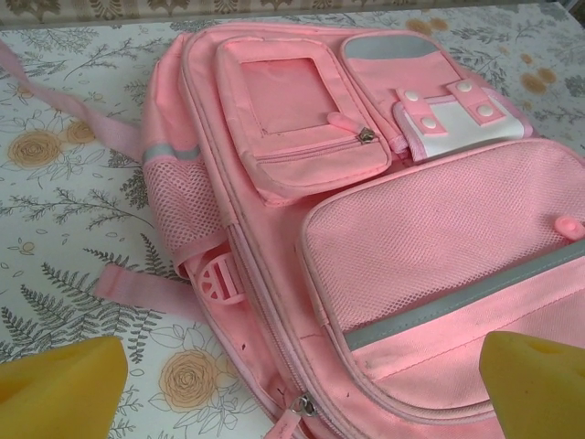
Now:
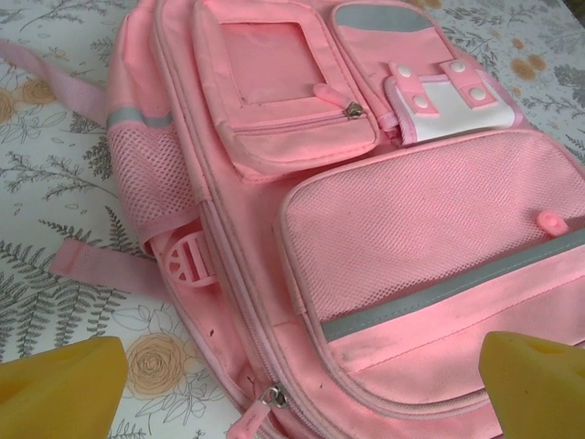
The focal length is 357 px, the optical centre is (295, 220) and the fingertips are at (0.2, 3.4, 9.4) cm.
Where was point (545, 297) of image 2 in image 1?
[567, 300]
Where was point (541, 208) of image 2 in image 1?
[558, 214]
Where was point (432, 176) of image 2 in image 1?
[445, 189]
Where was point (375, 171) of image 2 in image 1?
[388, 188]
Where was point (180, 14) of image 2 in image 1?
[204, 57]
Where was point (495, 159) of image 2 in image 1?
[507, 169]
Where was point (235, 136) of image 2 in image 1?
[258, 164]
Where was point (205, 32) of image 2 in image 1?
[227, 72]
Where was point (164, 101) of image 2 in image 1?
[193, 136]
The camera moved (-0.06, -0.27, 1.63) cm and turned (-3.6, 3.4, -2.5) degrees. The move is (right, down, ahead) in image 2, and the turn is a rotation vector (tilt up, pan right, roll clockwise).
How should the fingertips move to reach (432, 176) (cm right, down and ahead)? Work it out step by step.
Match in image 1: (445, 189)
Lens distortion: small
Corrected for the turn = (445, 189) rotated by (3.6, -3.4, 2.5) degrees = (423, 173)
Disparity in x = 423 − 432 = -9 px, too small to triangulate
Depth by eye ≈ 23.2 cm
Right of the camera = (x − centre x) × depth ÷ focal length = (432 − 295) × 23.2 ÷ 357 = 8.9 cm
Down from the camera = (y − centre y) × depth ÷ focal length = (176 − 220) × 23.2 ÷ 357 = -2.9 cm
Offset = (right, down, depth) − fingertips = (8.9, -2.9, 23.2) − (0.2, 3.4, 9.4) = (8.7, -6.3, 13.8) cm
Is that point where the fingertips would close? no
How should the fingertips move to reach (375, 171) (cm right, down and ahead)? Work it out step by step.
Match in image 1: (388, 188)
Lens distortion: small
Corrected for the turn = (388, 188) rotated by (3.6, -3.4, 2.5) degrees = (368, 169)
Disparity in x = 368 − 375 = -7 px, too small to triangulate
Depth by eye ≈ 22.5 cm
Right of the camera = (x − centre x) × depth ÷ focal length = (375 − 295) × 22.5 ÷ 357 = 5.0 cm
Down from the camera = (y − centre y) × depth ÷ focal length = (171 − 220) × 22.5 ÷ 357 = -3.1 cm
Offset = (right, down, depth) − fingertips = (5.0, -3.1, 22.5) − (0.2, 3.4, 9.4) = (4.8, -6.5, 13.1) cm
Is that point where the fingertips would close? no
